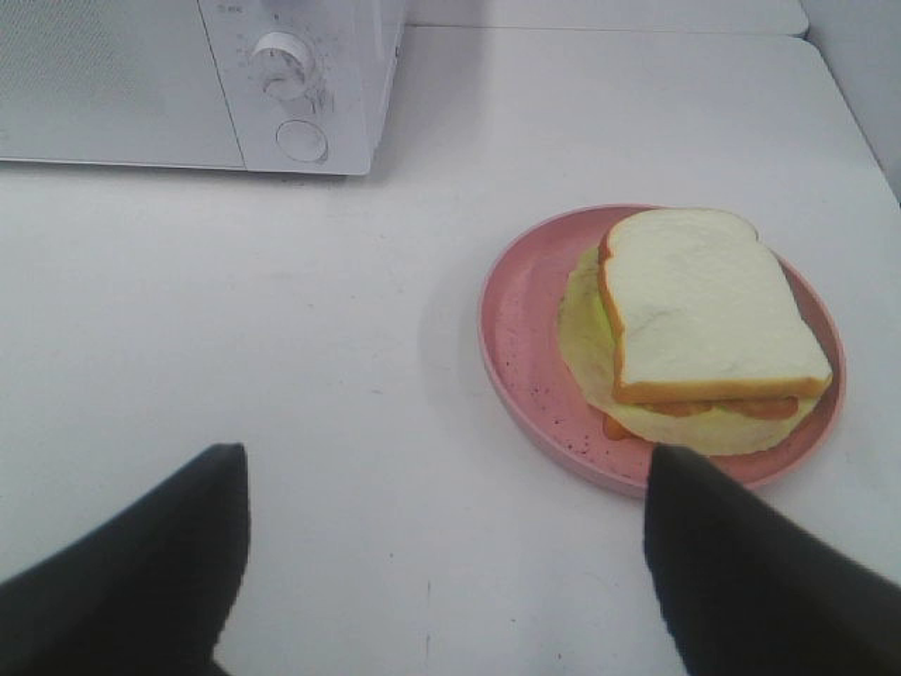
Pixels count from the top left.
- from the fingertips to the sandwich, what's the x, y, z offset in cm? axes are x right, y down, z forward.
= 12.5, -1.5, 25.5
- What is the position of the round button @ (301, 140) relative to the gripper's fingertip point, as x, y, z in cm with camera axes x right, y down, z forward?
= -10.4, -15.2, 37.7
